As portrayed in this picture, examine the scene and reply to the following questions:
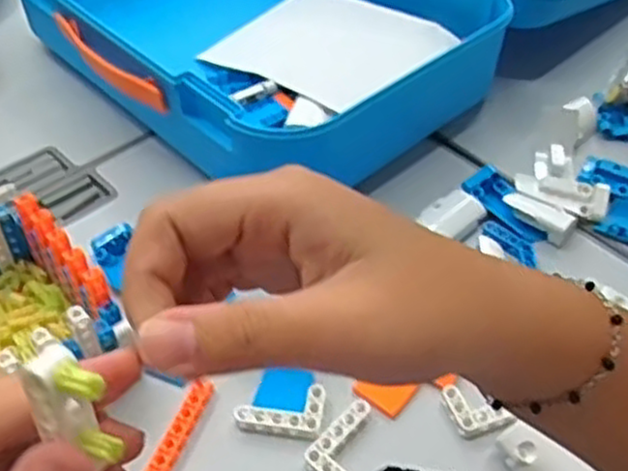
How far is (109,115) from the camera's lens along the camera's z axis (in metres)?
0.635

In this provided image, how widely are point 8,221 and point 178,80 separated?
0.479 ft

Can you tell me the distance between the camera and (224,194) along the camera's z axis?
209 millimetres

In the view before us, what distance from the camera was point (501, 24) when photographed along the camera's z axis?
59.7 cm

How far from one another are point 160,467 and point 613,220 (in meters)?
0.357

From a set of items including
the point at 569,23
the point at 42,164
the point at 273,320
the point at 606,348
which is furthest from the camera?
the point at 569,23

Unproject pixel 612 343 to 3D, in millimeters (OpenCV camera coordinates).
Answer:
(96, 35, 244)

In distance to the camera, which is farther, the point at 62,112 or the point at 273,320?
the point at 62,112

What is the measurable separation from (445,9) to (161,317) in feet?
1.799

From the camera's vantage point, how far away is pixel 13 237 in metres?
0.495

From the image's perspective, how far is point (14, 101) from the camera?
2.156 feet

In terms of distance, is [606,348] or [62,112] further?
[62,112]

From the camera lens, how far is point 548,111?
616 mm

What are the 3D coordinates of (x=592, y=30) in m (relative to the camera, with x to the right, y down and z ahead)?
(0.291, -0.214, 0.767)

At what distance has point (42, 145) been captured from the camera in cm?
62.0

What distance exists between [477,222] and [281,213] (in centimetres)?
36.2

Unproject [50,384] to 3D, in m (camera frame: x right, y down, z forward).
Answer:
(-0.061, 0.035, 0.181)

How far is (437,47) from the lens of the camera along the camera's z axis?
0.650 metres

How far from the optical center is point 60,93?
0.659m

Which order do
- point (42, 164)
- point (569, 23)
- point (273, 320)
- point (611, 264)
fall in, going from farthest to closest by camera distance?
point (569, 23) > point (42, 164) > point (611, 264) > point (273, 320)

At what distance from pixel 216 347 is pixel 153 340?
1.6 centimetres

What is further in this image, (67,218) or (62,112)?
(62,112)
